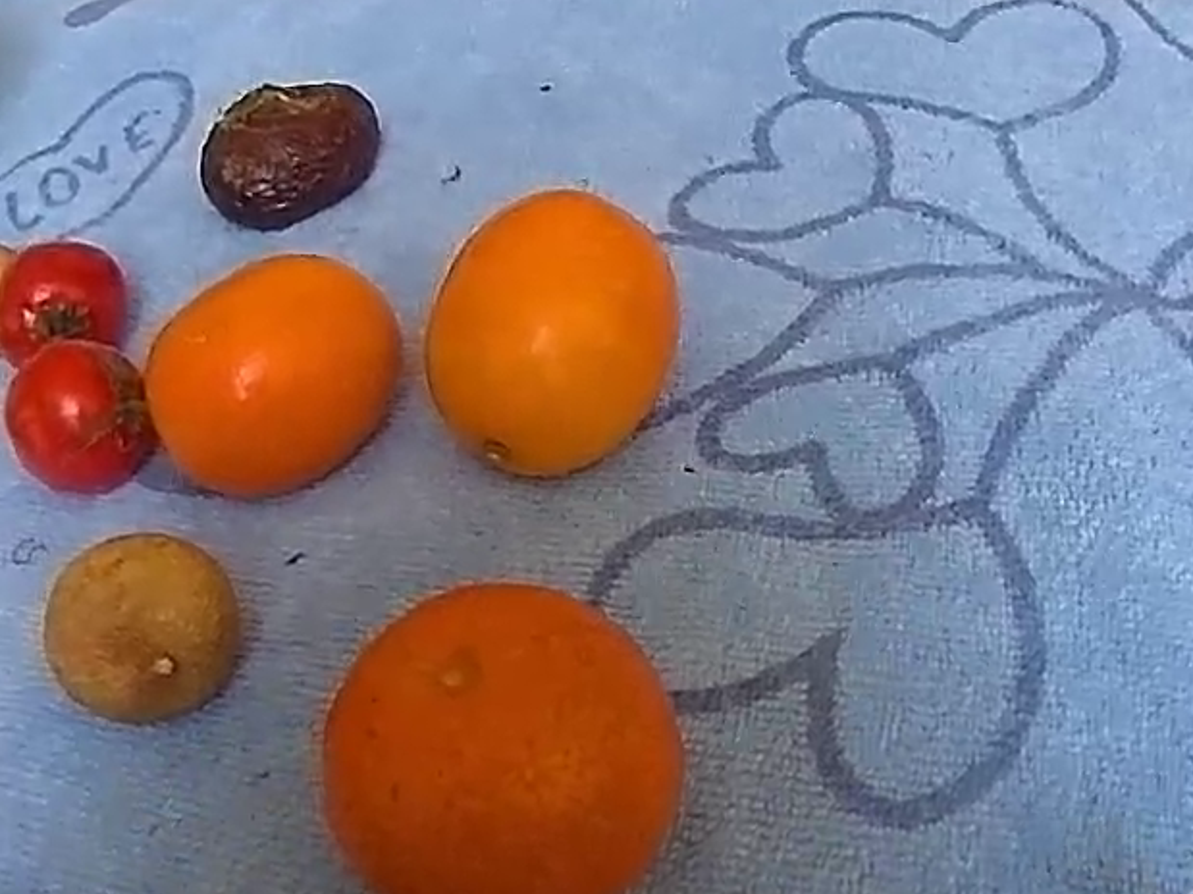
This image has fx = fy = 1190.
Q1. For my lab report, what is the width of the large orange at pixel 559,311? [centimeters] Number only.
A1. 3.6

Q2. Between the dark brown wrinkled fruit at pixel 282,155 and the bright round orange at pixel 496,746, which is at greater depth?
A2. dark brown wrinkled fruit

